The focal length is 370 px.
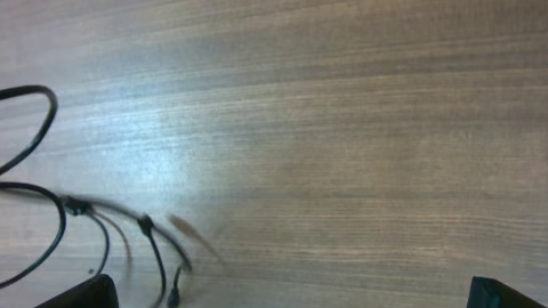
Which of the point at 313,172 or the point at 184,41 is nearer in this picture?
the point at 313,172

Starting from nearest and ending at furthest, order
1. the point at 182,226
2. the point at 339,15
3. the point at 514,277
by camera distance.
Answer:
the point at 514,277, the point at 339,15, the point at 182,226

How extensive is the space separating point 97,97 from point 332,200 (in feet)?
0.851

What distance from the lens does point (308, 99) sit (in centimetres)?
31.8

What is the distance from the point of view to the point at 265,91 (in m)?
0.331

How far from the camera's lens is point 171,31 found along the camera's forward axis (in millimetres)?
367

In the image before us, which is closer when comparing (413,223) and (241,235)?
(413,223)

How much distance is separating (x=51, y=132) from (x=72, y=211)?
8.7cm

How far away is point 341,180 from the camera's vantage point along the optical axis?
0.991ft

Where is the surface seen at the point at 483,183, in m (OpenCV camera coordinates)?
(0.159, 0.022, 0.269)

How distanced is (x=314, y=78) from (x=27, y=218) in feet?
1.077

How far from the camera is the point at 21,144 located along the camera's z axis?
41.0cm

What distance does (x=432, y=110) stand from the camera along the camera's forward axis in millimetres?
286

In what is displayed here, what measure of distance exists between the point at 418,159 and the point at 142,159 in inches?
9.91

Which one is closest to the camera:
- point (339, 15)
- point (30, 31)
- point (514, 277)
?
point (514, 277)

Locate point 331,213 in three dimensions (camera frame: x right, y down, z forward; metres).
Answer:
(0.048, 0.049, 0.302)

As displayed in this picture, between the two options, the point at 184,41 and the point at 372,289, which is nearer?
the point at 372,289

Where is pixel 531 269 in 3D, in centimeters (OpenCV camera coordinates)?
(18.7, 8.4, 25.3)

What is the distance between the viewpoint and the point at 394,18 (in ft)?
0.994

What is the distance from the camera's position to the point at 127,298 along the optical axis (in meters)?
0.352

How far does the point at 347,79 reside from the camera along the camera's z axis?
0.310 m

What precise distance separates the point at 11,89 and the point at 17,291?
21.5cm

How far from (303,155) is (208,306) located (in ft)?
0.513
